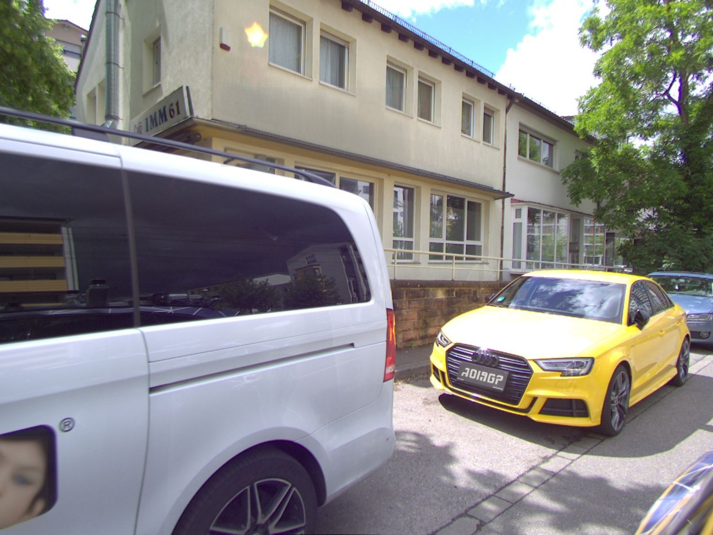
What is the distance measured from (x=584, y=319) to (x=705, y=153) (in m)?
15.8

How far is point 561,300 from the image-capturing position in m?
6.15

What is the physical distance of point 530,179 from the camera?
55.5ft

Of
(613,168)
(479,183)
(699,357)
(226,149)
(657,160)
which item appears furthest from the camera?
(613,168)

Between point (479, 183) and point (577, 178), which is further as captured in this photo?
point (577, 178)

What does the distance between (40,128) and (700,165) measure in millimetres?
20083

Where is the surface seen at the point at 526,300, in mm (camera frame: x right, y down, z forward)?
(2316, 431, 6225)

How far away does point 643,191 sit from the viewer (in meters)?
15.9

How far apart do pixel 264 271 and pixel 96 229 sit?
704mm

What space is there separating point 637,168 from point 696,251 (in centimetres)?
406

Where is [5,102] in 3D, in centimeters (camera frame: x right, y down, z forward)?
(-106, -48, 127)

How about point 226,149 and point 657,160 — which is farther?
point 657,160

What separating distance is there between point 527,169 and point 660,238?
512 centimetres

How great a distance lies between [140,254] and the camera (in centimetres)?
151

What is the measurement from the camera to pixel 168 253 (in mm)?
1566

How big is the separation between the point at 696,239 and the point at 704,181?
2.23 m

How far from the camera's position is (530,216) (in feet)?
65.0

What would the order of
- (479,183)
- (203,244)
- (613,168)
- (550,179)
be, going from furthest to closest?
(550,179)
(613,168)
(479,183)
(203,244)

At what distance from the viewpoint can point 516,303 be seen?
5.21m

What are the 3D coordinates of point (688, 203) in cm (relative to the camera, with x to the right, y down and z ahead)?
(1160, -218, 1620)

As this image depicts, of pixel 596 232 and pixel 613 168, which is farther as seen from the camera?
pixel 596 232

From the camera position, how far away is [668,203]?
60.8 ft

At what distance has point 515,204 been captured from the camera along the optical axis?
53.0ft
